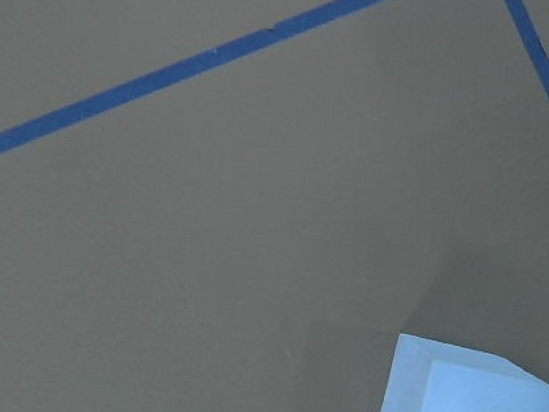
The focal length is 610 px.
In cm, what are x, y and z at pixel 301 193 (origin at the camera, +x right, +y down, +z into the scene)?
(1.5, -0.7, 33.5)

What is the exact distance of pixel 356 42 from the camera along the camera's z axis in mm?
335

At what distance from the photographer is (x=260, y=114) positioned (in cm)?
33.3

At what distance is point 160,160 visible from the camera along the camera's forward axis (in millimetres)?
331

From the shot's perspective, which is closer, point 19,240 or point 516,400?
point 516,400

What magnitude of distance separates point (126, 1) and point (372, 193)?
16.8 centimetres

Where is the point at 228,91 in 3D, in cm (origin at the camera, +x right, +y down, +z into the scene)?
(-2.5, -6.2, 33.2)

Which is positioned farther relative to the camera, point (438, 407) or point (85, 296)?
point (85, 296)

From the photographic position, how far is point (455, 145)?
0.339 m

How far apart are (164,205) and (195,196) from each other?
0.68 inches

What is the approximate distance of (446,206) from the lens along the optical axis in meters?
0.340

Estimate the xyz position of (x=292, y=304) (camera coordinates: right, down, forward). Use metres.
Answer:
(0.010, 0.053, 0.336)

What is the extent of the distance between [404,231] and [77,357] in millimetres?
186

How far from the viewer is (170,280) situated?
1.090 feet

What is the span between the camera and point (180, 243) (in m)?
0.332

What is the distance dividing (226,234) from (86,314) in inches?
3.26

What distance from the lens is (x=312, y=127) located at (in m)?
0.335

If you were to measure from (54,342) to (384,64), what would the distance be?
0.230 m

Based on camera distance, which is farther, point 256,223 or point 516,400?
point 256,223

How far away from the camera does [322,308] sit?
33.7cm

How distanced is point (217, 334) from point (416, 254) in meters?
0.117
